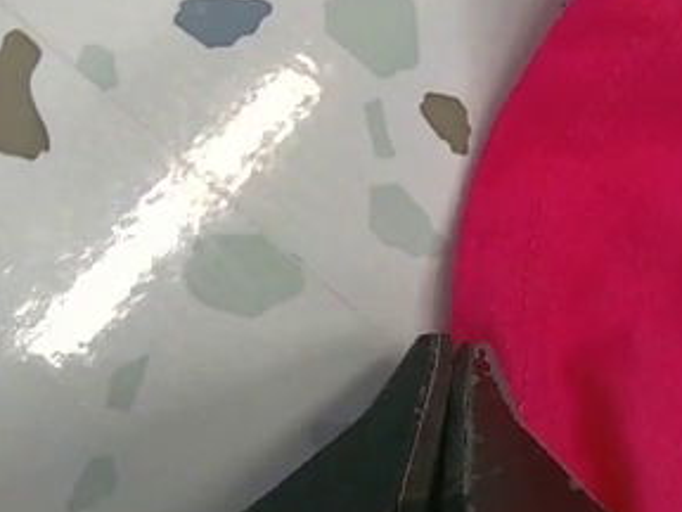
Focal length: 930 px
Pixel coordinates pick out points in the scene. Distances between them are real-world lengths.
- point column 529, row 285 to point column 673, row 273 straight line: 2.9 centimetres
- point column 529, row 285 observed depth: 16.3 centimetres
- camera depth of point column 188, row 224: 14.9 centimetres
